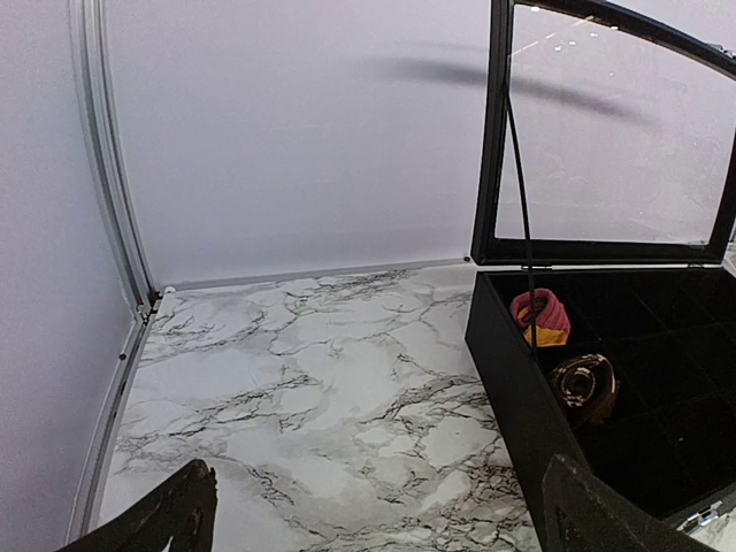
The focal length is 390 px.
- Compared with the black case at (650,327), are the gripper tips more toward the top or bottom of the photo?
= bottom
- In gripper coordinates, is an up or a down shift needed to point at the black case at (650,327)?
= down
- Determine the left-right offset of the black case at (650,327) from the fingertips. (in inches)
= 10 to the right
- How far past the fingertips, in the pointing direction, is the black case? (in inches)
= 8
